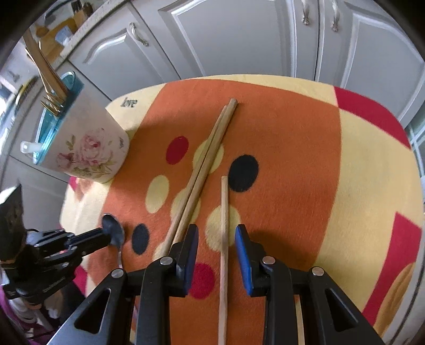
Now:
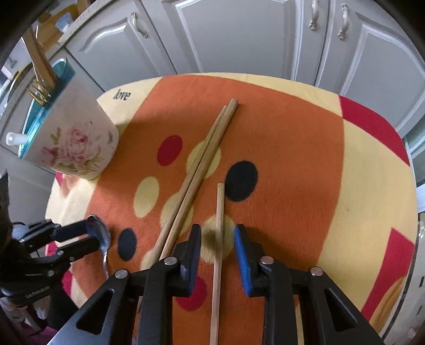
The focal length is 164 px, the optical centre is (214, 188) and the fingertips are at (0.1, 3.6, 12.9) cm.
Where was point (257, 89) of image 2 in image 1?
[255, 88]
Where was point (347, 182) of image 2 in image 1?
[347, 171]
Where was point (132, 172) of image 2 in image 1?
[143, 172]
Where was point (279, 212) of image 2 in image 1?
[281, 202]
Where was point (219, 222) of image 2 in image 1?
[224, 213]
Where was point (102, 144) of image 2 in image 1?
[114, 149]
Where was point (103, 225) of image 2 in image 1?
[118, 223]
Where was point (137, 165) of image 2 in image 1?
[147, 165]
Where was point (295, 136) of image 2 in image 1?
[293, 129]
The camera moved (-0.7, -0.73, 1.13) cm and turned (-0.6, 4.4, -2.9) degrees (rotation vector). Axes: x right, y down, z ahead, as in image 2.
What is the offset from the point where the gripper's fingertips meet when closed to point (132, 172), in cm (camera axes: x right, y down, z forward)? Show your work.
Match in image 1: (143, 172)
Lens distortion: small
With the camera's turn undone = (143, 172) rotated by (0.6, -4.4, 2.9) degrees = (128, 166)
Parallax in y = 166 - 172 = -6 px, too small to triangulate
Depth by eye ~ 16.6 cm
Right of the camera ~ -9.0 cm
Down from the camera ~ -1.7 cm
From the fingertips = (right, down, depth) - fingertips = (-9.0, -1.7, 16.6) - (0.1, 3.6, 12.9) = (-9.1, -5.3, 3.7) cm
Between the fingers? no
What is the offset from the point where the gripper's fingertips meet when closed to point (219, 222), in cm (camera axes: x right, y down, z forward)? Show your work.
Match in image 1: (224, 213)
Lens distortion: small
With the camera's turn undone = (224, 213) rotated by (0.6, -4.4, 2.9) degrees = (210, 211)
Parallax in y = 211 - 222 = -11 px
Pixels from centre = 211 - 188 = 23 px
Depth = (focal length * move down - pixels from centre * move ahead) / parallax = (164 * (-0.73) - 23 * 1.13) / (-11) = (-119.72 - 25.99) / (-11) = -145.71 / (-11) = 13.2 cm
Right of the camera = (x - centre x) * depth / focal length = (219 - 214) * 13.2 / 164 = 0.4 cm
Down from the camera = (y - centre y) * depth / focal length = (222 - 188) * 13.2 / 164 = 2.7 cm
From the fingertips = (right, down, depth) - fingertips = (0.4, 2.7, 13.2) - (0.1, 3.6, 12.9) = (0.3, -0.9, 0.3) cm
Between the fingers? maybe
